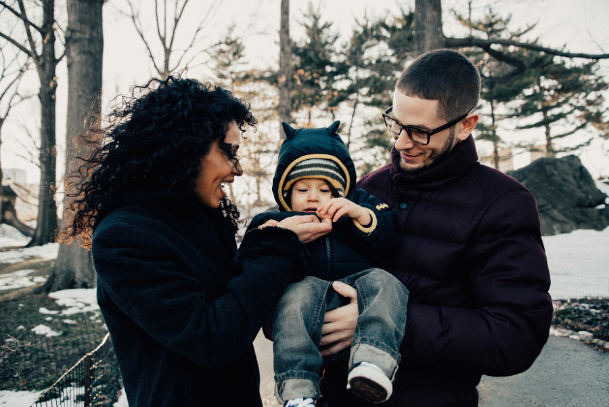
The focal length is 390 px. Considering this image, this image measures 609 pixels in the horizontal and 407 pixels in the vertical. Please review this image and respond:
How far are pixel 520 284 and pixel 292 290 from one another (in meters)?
0.85

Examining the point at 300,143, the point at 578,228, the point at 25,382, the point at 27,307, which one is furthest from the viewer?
the point at 578,228

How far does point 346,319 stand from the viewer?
1586 mm

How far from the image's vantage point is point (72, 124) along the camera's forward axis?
697 cm

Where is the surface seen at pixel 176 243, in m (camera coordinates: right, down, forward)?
(-0.49, 0.15, 1.48)

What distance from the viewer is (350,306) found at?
1622 mm

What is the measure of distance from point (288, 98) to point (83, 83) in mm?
4875

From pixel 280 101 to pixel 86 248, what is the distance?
29.0ft

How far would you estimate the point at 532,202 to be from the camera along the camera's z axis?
4.93ft

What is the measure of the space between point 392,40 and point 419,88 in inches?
650

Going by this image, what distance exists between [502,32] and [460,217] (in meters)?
23.1

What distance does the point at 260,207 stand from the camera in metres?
20.3

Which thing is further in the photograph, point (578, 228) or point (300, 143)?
point (578, 228)

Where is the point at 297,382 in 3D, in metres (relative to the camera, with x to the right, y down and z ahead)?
(-0.03, 0.65, 1.41)

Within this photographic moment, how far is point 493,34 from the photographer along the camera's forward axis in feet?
64.1

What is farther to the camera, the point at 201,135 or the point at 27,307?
the point at 27,307

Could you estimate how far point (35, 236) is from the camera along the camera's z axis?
1572 centimetres

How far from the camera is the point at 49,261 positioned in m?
12.2

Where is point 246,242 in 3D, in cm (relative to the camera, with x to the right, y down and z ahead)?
(-23, 15, 153)

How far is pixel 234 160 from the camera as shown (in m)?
1.72

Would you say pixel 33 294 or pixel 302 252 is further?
pixel 33 294

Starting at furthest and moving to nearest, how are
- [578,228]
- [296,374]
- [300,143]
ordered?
[578,228]
[300,143]
[296,374]

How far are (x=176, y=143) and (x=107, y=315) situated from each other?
70 cm
